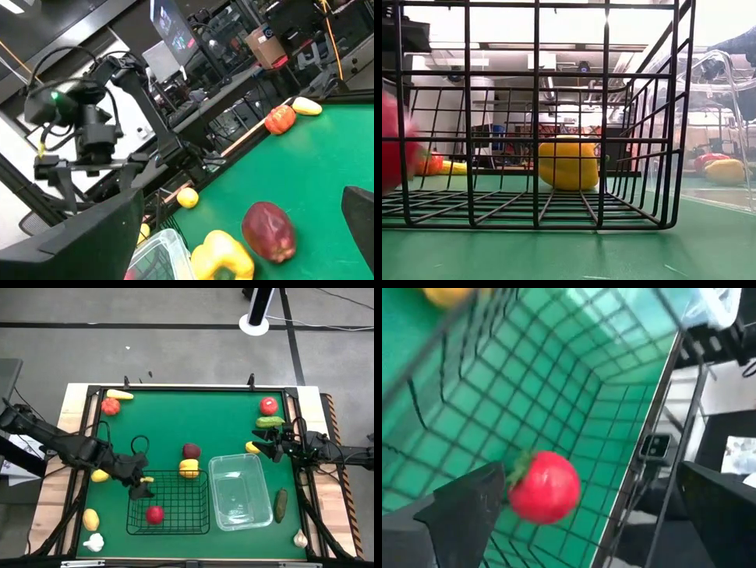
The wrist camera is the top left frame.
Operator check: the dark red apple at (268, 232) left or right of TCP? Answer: right
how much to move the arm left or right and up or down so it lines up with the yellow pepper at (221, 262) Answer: left 0.01 m, down 0.18 m
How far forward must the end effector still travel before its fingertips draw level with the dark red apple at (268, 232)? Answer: 0.18 m
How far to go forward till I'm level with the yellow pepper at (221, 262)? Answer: 0.16 m
